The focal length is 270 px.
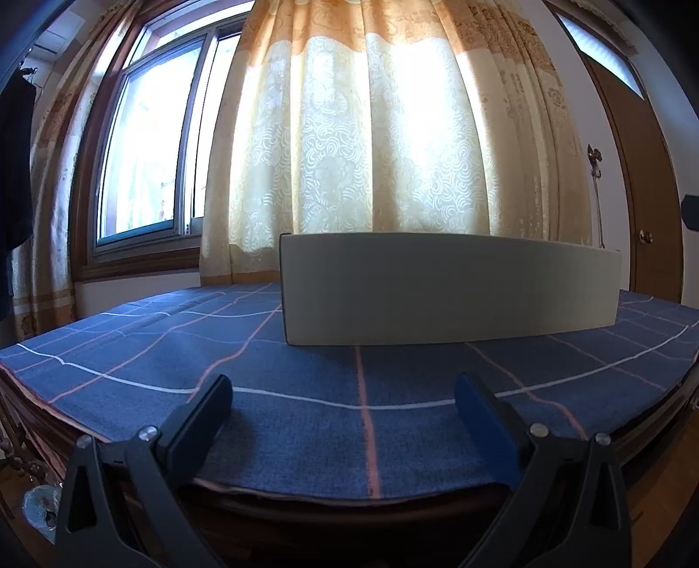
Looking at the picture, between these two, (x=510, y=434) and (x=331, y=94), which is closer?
(x=510, y=434)

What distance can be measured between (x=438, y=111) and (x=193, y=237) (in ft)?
2.50

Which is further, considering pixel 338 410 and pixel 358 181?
pixel 358 181

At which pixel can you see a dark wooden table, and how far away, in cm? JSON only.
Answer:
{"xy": [332, 511], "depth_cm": 6.0}

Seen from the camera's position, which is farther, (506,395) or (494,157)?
(494,157)

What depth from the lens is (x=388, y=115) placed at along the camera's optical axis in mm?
521

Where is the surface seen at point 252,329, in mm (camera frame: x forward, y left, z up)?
(245, 86, -29)

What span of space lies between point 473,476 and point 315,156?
0.63 metres

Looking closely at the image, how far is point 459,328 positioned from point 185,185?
867mm

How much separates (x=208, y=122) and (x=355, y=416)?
951 mm

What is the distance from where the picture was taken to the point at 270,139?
1.773 ft

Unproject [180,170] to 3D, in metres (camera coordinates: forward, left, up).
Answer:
(0.671, 0.520, 0.411)

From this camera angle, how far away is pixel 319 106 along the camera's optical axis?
1.719ft

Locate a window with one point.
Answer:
[144,144]

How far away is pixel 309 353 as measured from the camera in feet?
0.61

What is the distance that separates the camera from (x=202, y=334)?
22.2cm

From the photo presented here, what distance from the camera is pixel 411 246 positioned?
0.18m

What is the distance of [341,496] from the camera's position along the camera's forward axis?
0.207 feet

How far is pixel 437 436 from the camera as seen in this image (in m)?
0.09
